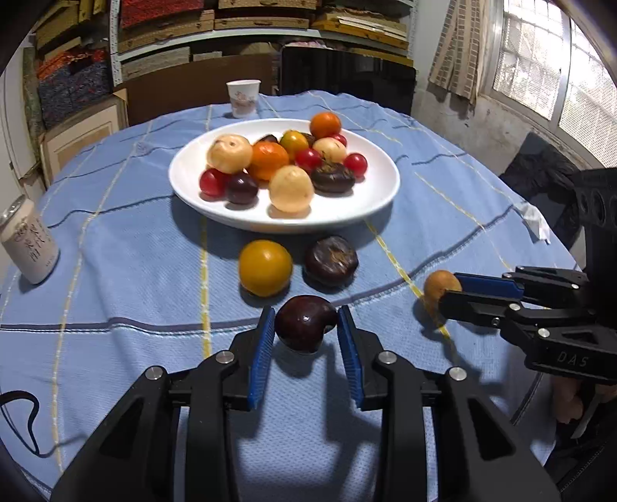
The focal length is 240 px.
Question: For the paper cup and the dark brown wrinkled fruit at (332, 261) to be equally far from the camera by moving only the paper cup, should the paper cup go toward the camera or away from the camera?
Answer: toward the camera

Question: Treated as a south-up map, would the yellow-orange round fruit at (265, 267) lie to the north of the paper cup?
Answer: yes

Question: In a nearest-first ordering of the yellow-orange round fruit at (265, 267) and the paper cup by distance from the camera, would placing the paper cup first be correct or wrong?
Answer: wrong

